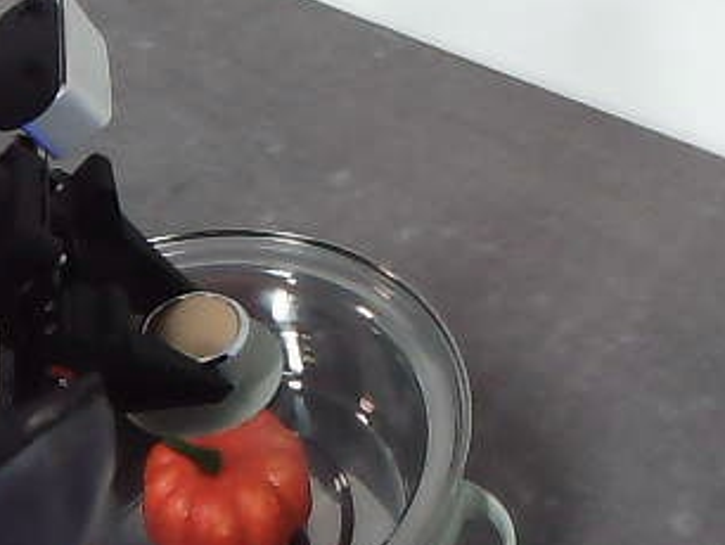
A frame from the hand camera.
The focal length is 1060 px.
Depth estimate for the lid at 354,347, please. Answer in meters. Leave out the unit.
0.570
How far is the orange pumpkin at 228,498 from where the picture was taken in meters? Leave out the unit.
0.509
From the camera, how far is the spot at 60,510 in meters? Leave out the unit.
0.119
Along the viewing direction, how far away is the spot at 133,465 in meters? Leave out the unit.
0.601
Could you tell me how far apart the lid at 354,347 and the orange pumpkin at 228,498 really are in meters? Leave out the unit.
0.104
